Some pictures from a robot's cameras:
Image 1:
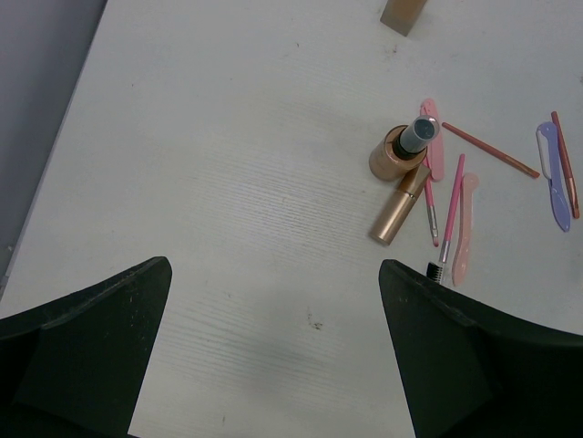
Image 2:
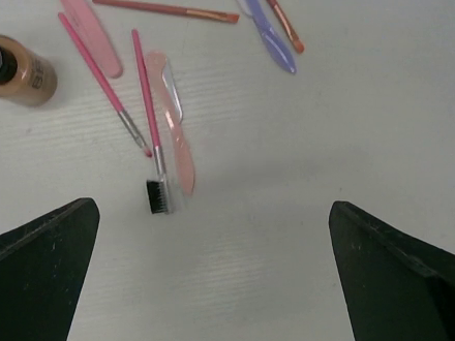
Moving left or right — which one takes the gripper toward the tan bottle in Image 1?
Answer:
Right.
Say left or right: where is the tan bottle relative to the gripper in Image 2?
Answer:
Left.
